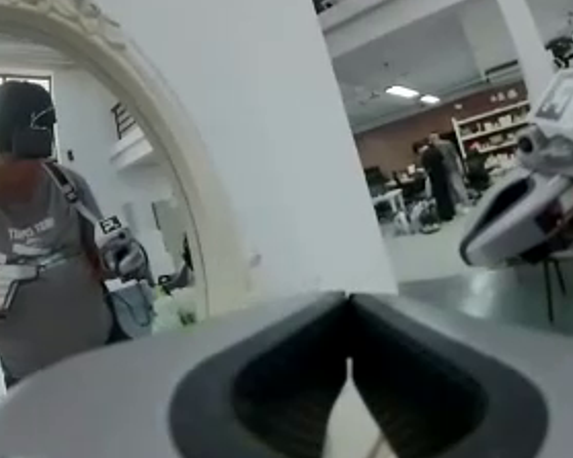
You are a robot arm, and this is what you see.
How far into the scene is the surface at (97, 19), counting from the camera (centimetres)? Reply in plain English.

The surface at (97, 19) lies at roughly 32.5 centimetres from the camera.

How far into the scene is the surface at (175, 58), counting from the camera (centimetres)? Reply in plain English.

The surface at (175, 58) lies at roughly 43.2 centimetres from the camera.

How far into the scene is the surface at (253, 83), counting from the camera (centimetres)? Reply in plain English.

The surface at (253, 83) lies at roughly 59.0 centimetres from the camera.

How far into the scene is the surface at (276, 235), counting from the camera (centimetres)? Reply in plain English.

The surface at (276, 235) lies at roughly 58.8 centimetres from the camera.

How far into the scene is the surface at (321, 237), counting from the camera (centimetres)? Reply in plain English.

The surface at (321, 237) lies at roughly 72.7 centimetres from the camera.

